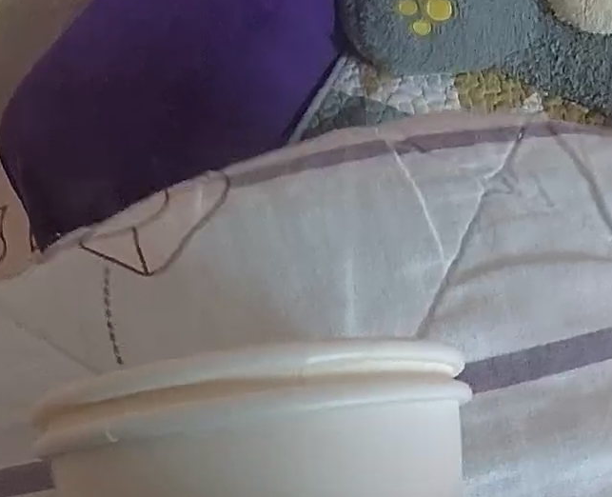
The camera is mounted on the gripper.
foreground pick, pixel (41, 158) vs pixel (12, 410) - Pixel (12, 410).
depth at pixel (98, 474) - 0.072 m.
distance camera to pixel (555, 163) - 0.160 m.
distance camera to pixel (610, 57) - 0.512 m.
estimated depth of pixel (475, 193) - 0.155 m.
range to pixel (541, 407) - 0.128 m.
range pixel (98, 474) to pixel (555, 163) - 0.145 m.
